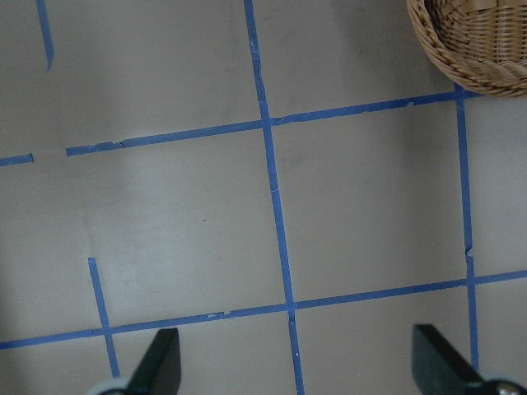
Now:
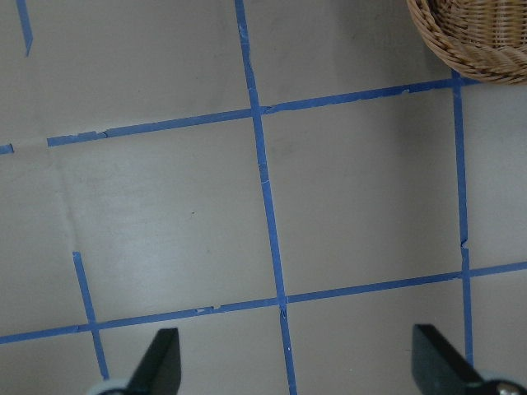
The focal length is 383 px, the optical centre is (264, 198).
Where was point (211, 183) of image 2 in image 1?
[222, 191]
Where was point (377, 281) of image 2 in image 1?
[384, 288]
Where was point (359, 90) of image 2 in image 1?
[365, 102]
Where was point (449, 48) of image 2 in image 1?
[451, 62]
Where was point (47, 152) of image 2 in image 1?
[65, 161]
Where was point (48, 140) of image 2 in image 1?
[67, 150]
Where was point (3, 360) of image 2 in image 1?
[18, 363]
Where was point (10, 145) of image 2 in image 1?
[30, 154]
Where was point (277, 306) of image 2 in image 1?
[285, 312]
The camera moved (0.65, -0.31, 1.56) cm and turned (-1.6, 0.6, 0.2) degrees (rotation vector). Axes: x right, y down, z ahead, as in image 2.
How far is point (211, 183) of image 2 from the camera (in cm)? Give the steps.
Same point in image 1: (222, 191)
Lens distortion: small
Without the rotation = (222, 191) rotated by (1.6, -0.6, -0.2) degrees = (218, 180)
Shift in x = 218 - 211 = 7 px, too small to triangulate
Depth ≈ 45.9 cm
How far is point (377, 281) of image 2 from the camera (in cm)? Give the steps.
Same point in image 1: (384, 288)
Lens distortion: small
Without the rotation = (384, 288) rotated by (1.6, -0.6, -0.2) degrees = (379, 276)
Shift in y = 276 - 281 = -5 px, too small to triangulate
Depth ≈ 48.8 cm
